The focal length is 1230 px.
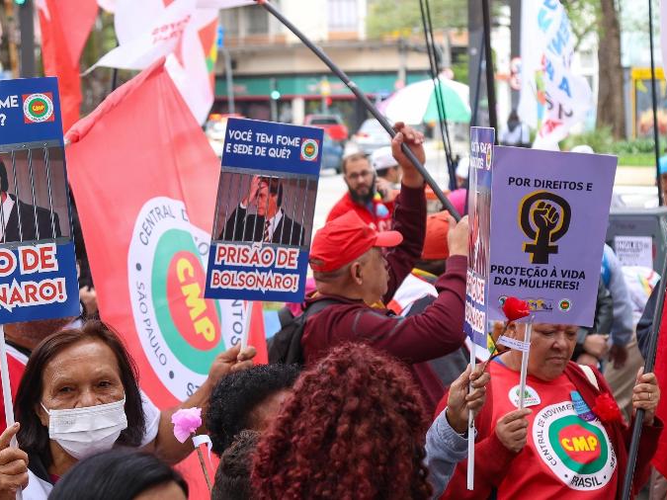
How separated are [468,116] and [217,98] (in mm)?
51547

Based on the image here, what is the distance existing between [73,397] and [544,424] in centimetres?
139

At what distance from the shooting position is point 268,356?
15.2 ft

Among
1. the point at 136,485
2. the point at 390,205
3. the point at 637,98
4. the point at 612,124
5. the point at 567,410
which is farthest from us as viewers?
the point at 637,98

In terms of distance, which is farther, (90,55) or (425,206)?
(90,55)

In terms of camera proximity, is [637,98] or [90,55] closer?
[90,55]

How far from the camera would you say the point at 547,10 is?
8682 millimetres

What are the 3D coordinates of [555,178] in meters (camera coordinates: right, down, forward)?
(0.63, -0.20, 3.49)

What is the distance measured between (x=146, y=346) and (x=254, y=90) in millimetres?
63216

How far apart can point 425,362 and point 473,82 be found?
25.2 ft

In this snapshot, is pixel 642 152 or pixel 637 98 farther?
pixel 637 98

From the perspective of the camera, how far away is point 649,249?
28.1 ft

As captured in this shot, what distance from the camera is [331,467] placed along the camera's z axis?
231 cm

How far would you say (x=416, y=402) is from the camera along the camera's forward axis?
250cm

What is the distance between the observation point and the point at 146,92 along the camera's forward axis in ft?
16.8

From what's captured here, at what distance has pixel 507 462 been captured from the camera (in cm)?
353

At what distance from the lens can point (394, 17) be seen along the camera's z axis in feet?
178

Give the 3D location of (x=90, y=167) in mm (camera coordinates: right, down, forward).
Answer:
(-945, -321, 4759)

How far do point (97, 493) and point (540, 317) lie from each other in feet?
5.19

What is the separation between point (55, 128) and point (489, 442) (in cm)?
150

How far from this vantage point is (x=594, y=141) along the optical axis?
25.3 meters

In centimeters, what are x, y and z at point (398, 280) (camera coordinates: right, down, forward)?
(27, 12, 510)

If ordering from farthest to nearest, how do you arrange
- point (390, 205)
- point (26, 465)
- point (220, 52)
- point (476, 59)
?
point (220, 52) → point (476, 59) → point (390, 205) → point (26, 465)
